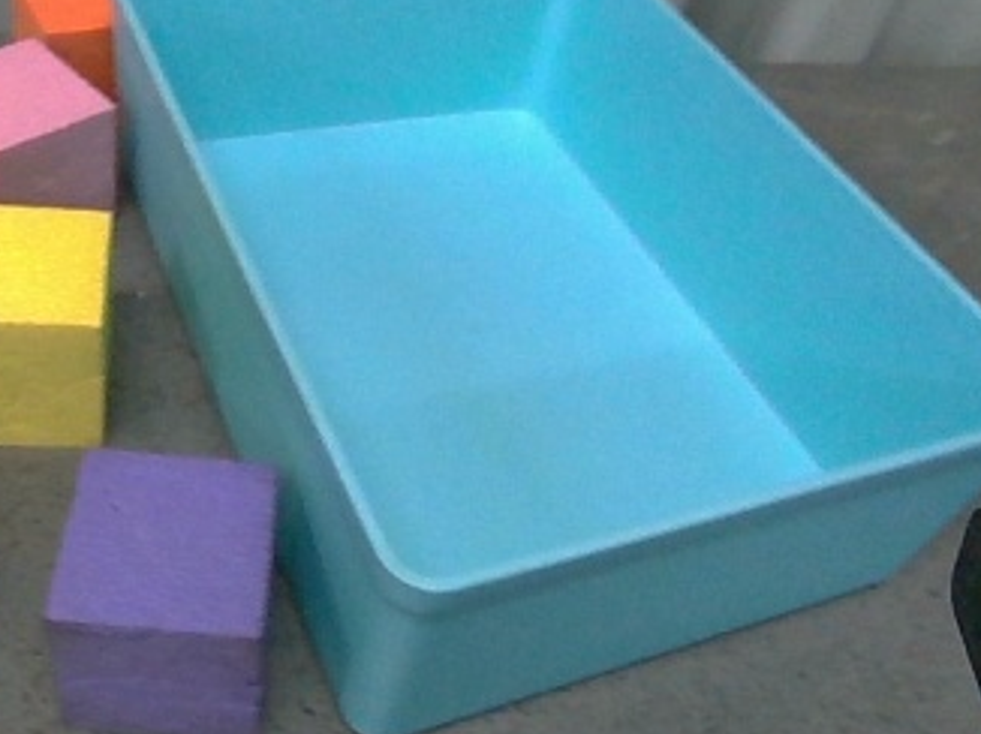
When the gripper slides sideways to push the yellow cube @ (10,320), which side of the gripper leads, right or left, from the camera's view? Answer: Left.
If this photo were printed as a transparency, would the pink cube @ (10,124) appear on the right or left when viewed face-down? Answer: Right.
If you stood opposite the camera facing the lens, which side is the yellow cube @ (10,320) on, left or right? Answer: Right.
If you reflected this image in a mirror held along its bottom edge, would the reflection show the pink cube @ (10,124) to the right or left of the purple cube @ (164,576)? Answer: Left.
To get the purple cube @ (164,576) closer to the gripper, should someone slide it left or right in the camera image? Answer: Right.
